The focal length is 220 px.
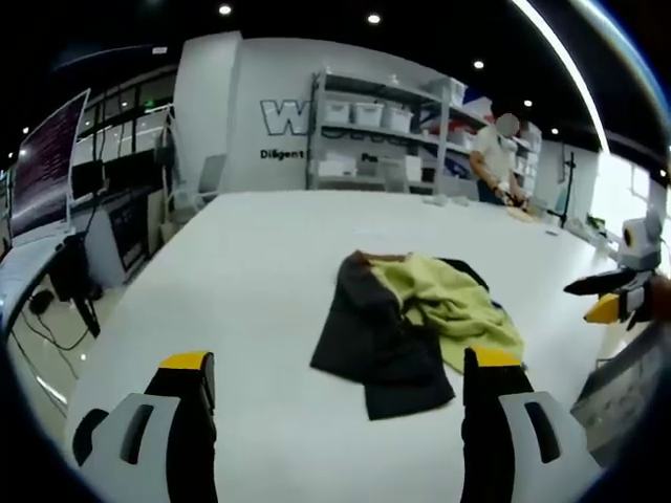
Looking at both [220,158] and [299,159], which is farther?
[299,159]

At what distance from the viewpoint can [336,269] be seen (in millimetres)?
388

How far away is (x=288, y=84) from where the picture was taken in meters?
2.083

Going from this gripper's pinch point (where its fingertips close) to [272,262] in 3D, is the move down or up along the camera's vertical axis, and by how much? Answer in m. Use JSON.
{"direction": "up", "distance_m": 0.029}

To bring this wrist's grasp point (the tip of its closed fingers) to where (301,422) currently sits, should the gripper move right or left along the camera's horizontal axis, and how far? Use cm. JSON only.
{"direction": "left", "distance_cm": 3.0}

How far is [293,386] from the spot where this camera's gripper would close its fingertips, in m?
0.103

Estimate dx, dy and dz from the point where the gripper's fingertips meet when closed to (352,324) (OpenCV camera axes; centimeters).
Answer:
(1.8, 3.8, 13.4)

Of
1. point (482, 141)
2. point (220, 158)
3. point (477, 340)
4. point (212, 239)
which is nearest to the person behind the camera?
point (477, 340)

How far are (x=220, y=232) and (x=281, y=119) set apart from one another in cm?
234.0

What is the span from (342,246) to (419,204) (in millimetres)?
663

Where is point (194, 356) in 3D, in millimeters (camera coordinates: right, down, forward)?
(-69, 50, 80)

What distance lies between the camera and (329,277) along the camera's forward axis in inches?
14.32

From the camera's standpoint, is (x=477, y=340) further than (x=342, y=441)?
Yes

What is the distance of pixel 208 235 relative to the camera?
0.489 metres

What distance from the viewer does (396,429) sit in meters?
0.141

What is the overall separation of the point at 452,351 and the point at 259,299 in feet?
0.860

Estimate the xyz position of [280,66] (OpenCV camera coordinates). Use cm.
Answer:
(-72.7, -224.1, 194.4)

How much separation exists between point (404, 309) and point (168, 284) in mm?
373

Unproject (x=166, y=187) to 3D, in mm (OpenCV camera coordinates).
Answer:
(-1862, -683, 1773)

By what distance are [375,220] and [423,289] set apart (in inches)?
17.39

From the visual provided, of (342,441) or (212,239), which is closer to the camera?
(342,441)

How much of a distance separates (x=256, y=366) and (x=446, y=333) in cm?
22.5

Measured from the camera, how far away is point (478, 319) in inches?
9.47

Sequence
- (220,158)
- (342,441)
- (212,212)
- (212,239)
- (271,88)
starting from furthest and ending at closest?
(271,88) → (220,158) → (212,212) → (212,239) → (342,441)

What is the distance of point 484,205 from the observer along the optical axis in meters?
1.282

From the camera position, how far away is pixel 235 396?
0.157 meters

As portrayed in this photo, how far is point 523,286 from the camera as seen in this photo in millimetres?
359
